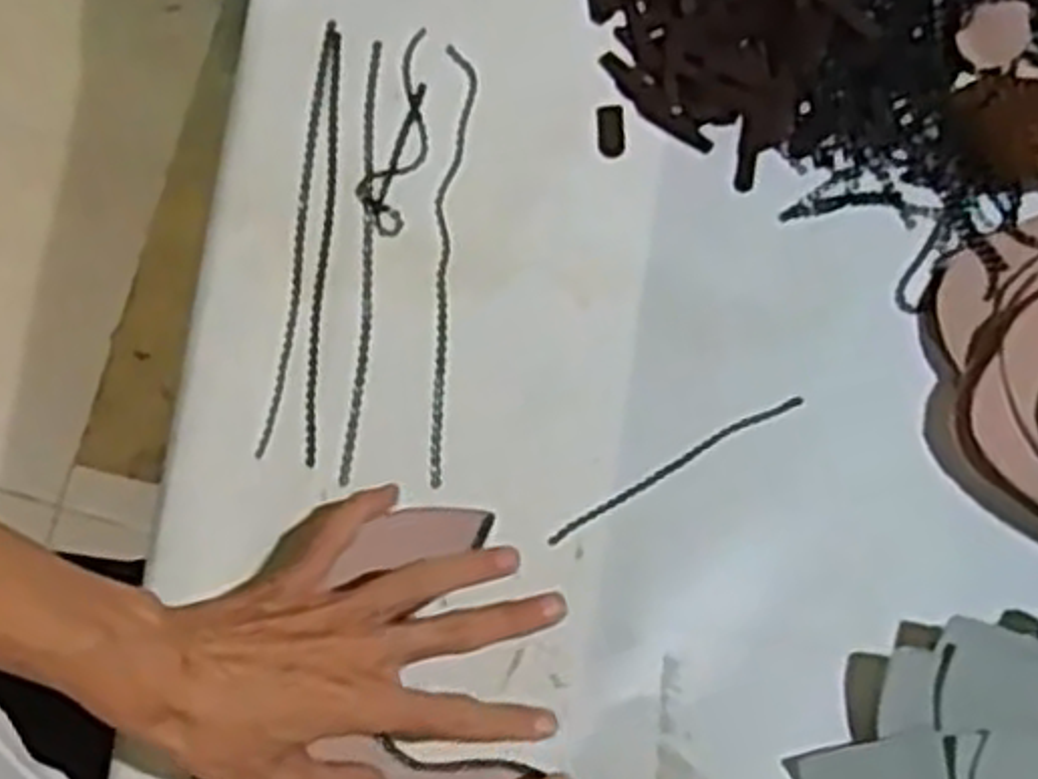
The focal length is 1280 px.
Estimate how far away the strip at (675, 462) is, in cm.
63.0
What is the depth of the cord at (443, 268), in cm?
64.5
